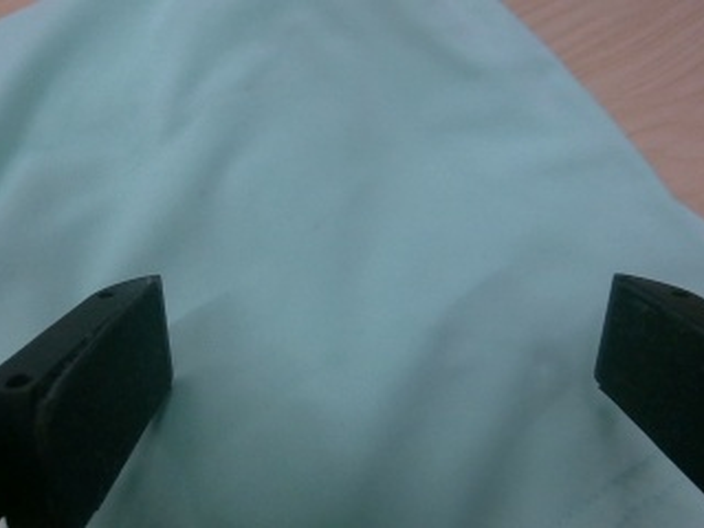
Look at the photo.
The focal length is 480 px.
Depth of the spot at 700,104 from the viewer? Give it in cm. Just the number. 15.2
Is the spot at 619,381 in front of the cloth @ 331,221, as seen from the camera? yes
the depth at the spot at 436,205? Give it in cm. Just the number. 13.4
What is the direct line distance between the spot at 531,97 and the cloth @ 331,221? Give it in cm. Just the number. 7.5
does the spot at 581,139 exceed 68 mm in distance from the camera yes
